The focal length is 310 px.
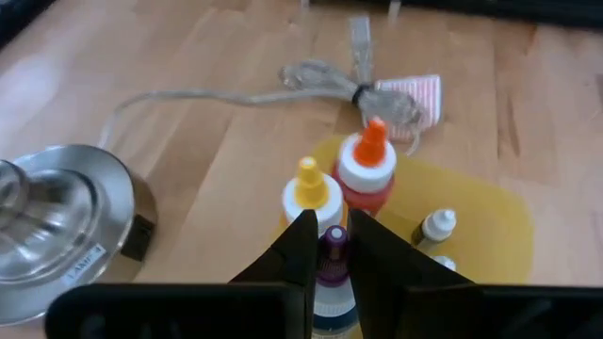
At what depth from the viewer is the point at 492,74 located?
0.334 metres

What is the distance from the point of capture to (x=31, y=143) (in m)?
0.293

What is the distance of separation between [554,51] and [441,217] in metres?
0.318

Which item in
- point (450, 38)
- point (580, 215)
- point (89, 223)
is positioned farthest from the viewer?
point (450, 38)

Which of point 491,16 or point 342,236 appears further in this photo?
point 491,16

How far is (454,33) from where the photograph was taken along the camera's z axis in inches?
14.65

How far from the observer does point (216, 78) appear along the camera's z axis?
33.4cm

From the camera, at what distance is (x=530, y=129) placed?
29.5 centimetres

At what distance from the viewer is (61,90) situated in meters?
0.330

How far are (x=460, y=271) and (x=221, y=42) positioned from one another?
34.4cm

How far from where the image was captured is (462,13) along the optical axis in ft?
1.283

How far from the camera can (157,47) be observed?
0.364 metres

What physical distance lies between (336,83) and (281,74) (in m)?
0.066

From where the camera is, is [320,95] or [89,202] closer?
[89,202]

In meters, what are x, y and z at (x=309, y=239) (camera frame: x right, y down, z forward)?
(0.001, 0.018, 0.081)

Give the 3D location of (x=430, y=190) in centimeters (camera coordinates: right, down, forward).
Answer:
(10.6, 1.5, 25.6)

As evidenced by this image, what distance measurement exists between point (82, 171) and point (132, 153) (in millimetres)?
66

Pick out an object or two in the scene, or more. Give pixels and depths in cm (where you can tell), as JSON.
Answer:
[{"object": "yellow-topped bottle", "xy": [310, 191]}, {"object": "tray", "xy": [480, 221], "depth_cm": 24.5}, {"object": "purple-capped bottle", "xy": [332, 247], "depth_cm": 9.3}]
